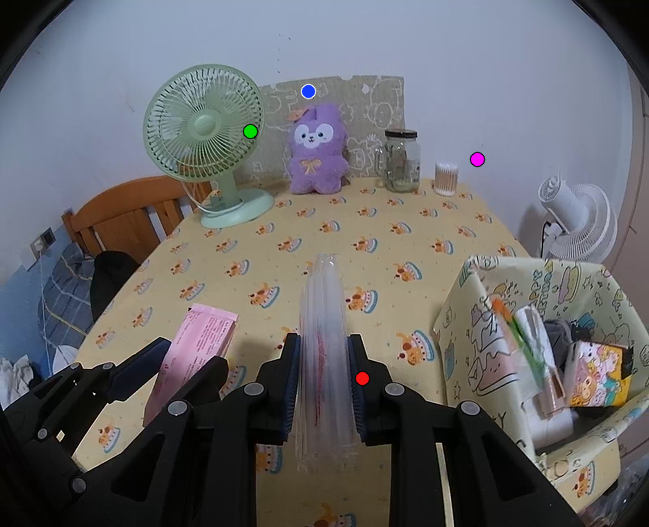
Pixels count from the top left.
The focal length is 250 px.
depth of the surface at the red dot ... 8.3 centimetres
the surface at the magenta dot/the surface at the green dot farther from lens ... the surface at the magenta dot
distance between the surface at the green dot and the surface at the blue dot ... 25.1 centimetres
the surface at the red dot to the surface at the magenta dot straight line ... 71.7 centimetres
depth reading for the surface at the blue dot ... 48.7 centimetres
